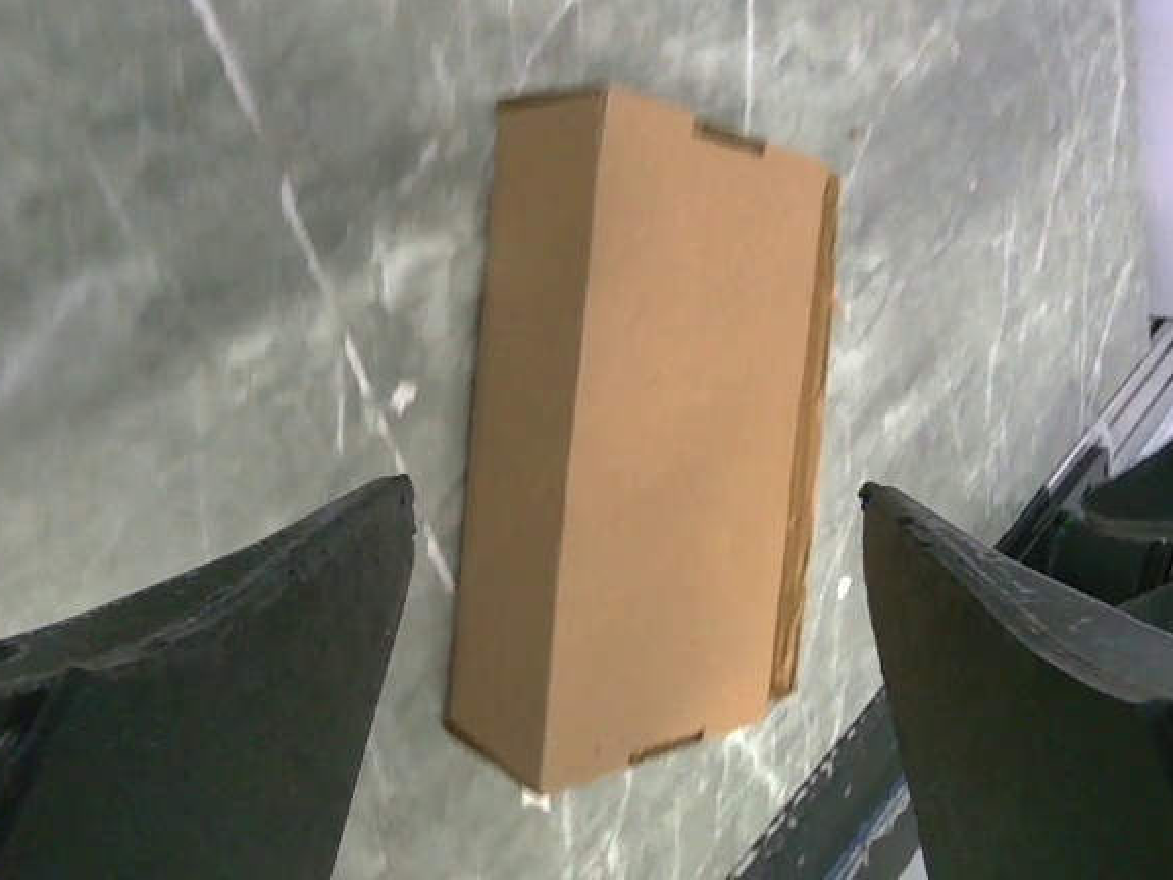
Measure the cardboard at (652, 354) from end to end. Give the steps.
True size ≈ 17.8 cm
Edges: (616, 769), (674, 108)
Size in the image = sqrt((674 - 616)^2 + (769 - 108)^2) = 664 px
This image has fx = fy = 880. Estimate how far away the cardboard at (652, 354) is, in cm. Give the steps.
Depth = focal length * true size / size in the image = 880 * 17.8 / 664 = 23.6 cm
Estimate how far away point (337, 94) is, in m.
0.219
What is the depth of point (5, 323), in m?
0.176
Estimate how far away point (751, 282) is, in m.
0.259
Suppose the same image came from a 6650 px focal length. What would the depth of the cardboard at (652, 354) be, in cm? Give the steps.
Depth = focal length * true size / size in the image = 6650 * 17.8 / 664 = 178.3 cm
